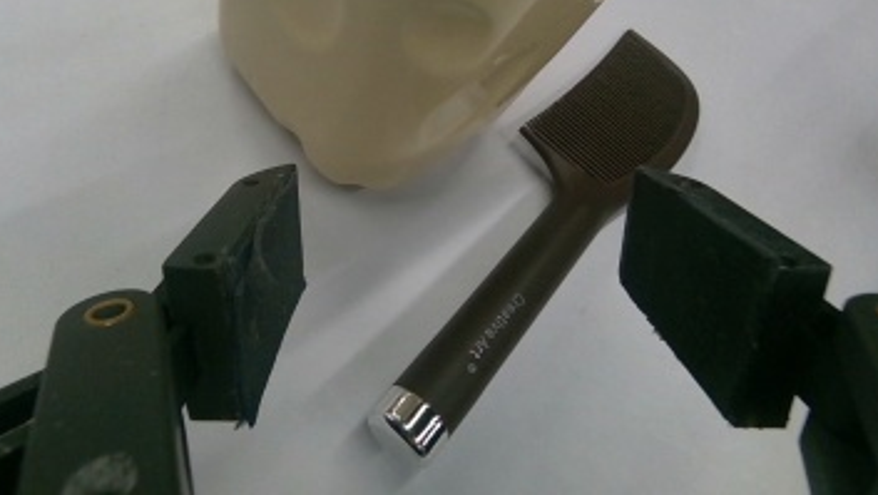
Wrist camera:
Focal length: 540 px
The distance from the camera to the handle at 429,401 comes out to 130mm.
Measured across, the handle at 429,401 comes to 18mm.
